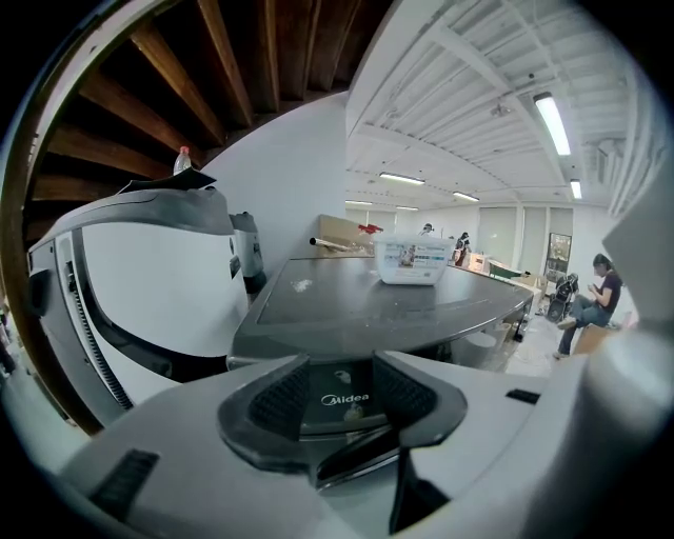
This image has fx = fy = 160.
What's the range from the camera to the point at [339, 401] in cm? No need to be exact.
Answer: 12 centimeters.
Please tell me whether pixel [470, 294] or pixel [396, 212] is farther from the camera.
Answer: Pixel [396, 212].
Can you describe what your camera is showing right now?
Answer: A fisheye view past my gripper shows a dark table with a plastic tub on it, in a white-walled room with a wooden-beamed structure overhead at the left and people in the background.
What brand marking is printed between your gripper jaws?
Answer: The word Midea
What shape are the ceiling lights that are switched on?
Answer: Long, thin rectangles
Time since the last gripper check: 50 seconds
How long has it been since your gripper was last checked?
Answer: 50 seconds
